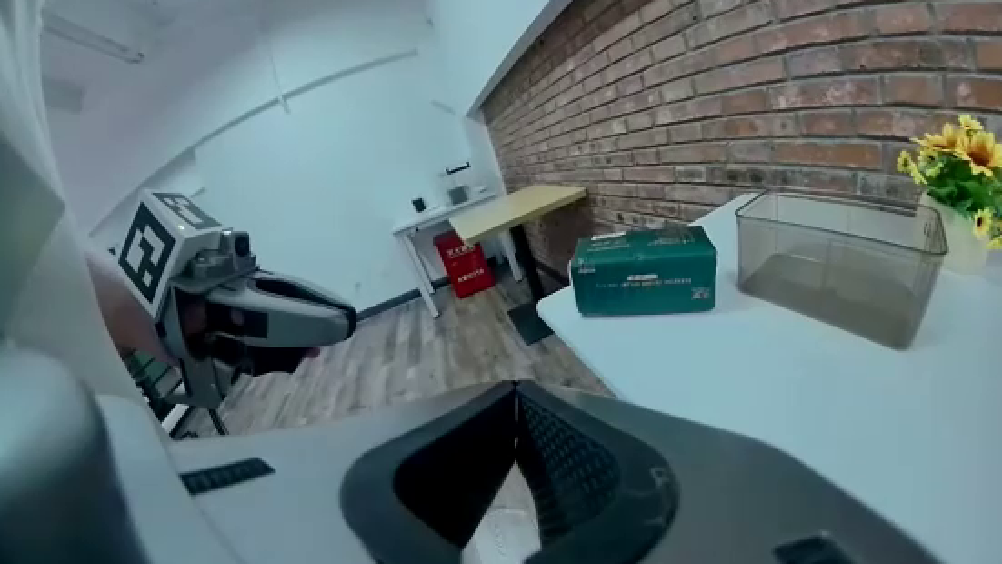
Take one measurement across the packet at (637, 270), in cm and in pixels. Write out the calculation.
Real size ≈ 16.0 cm
Edges: (569, 274), (715, 267)
Size in the image = √((715 − 569)² + (274 − 267)²) = 146 px
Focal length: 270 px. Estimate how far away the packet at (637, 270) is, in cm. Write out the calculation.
Distance = focal length × real size / size in the image = 270 × 16.0 / 146 = 29.6 cm
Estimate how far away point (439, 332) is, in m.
1.879
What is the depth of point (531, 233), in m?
2.243
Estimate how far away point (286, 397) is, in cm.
150.4
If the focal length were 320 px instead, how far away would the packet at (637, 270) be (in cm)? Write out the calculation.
Distance = focal length × real size / size in the image = 320 × 16.0 / 146 = 35.1 cm
